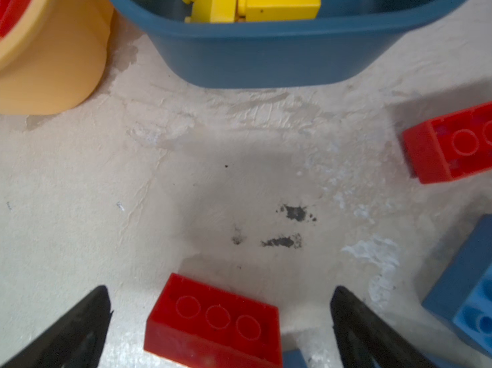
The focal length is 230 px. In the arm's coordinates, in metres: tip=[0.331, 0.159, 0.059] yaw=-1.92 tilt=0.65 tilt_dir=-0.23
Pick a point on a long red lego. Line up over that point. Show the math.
Long red lego: pixel (214, 330)
Where the gripper would land: (224, 279)
Offset right in the picture ~ -0.004 m
Offset up in the picture ~ -0.016 m
Picture right, in the arm's axes = (cos(yaw), sin(yaw)) = (cos(-1.92), sin(-1.92)) = (-0.342, -0.940)
Picture up, in the arm's axes = (-sin(yaw), cos(yaw)) = (0.940, -0.342)
Move = offset right * picture right + offset up * picture up = -0.004 * (-0.342, -0.940) + (-0.016) * (0.940, -0.342) = (-0.014, 0.009) m
Goal = tip + move = (0.331, 0.159) + (-0.014, 0.009) = (0.317, 0.168) m
Distance to move = sqrt((-0.014)**2 + 0.009**2) = 0.017 m
Lined up before moving (within 0.02 m)? 0.017 < 0.02, so yes
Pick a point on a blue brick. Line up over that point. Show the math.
Blue brick: pixel (485, 299)
Where the gripper would land: (224, 279)
Offset right in the picture ~ 0.128 m
Offset up in the picture ~ -0.003 m
Picture right, in the arm's axes = (cos(yaw), sin(yaw)) = (cos(-1.92), sin(-1.92)) = (-0.342, -0.940)
Picture up, in the arm's axes = (-sin(yaw), cos(yaw)) = (0.940, -0.342)
Move = offset right * picture right + offset up * picture up = 0.128 * (-0.342, -0.940) + (-0.003) * (0.940, -0.342) = (-0.047, -0.119) m
Goal = tip + move = (0.331, 0.159) + (-0.047, -0.119) = (0.284, 0.040) m
Distance to move = sqrt((-0.047)**2 + (-0.119)**2) = 0.128 m
Lined up before moving (within 0.02 m)? 0.128 >= 0.02, so no
